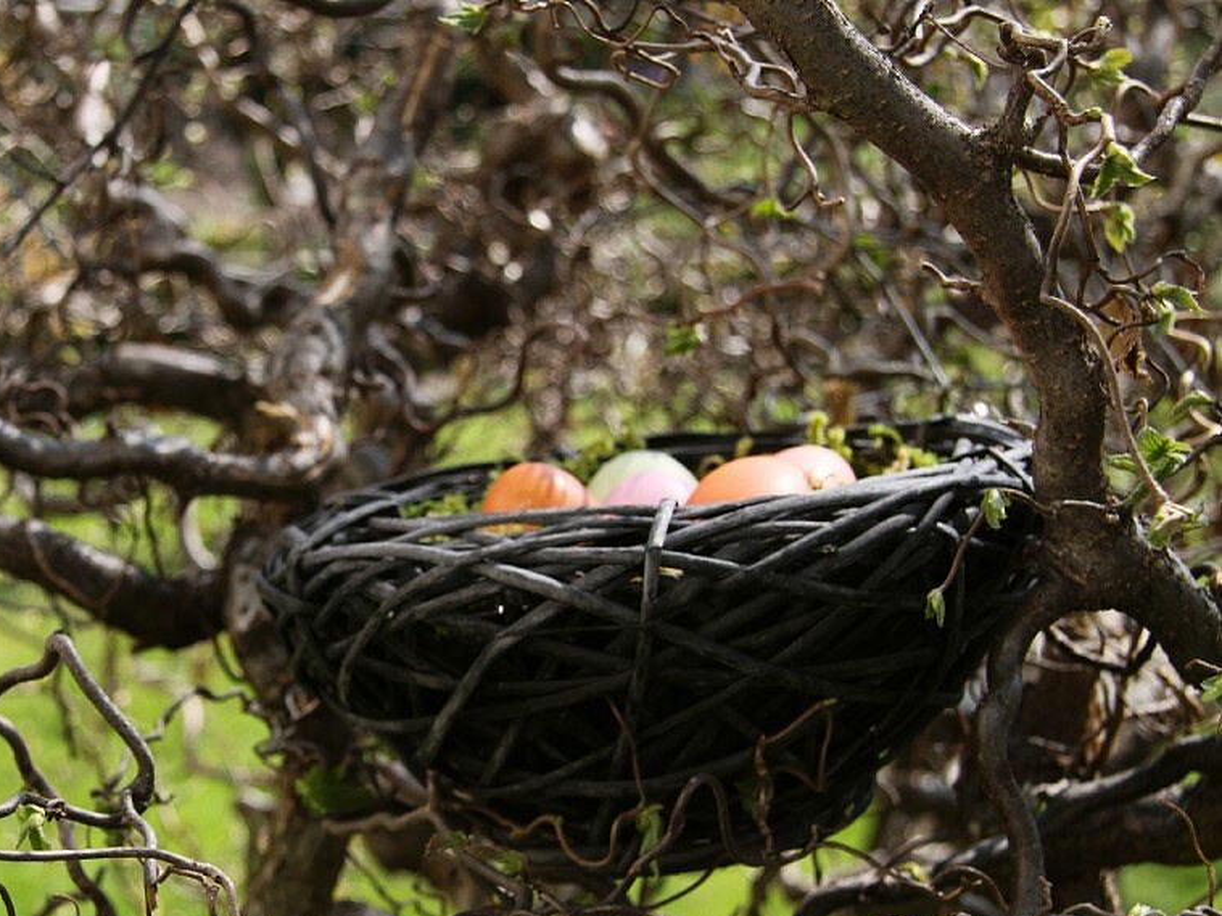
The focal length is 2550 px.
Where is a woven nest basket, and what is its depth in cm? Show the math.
Pixel: (660, 647)
Endpoints: (305, 684), (1011, 604)
Size in pixels = √((1011 - 305)² + (684 - 604)²) = 711 px
True size ≈ 27.7 cm
Depth = focal length · true size / size in pixels = 2550 · 27.7 / 711 = 99.3 cm
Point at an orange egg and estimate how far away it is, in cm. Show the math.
Pixel: (749, 480)
Endpoints: (693, 490), (802, 474)
Size in pixels = √((802 - 693)² + (490 - 474)²) = 110 px
True size ≈ 4.8 cm
Depth = focal length · true size / size in pixels = 2550 · 4.8 / 110 = 111.3 cm
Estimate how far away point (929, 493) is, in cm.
97.1
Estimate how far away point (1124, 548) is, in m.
1.00
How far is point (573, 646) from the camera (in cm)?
98.0
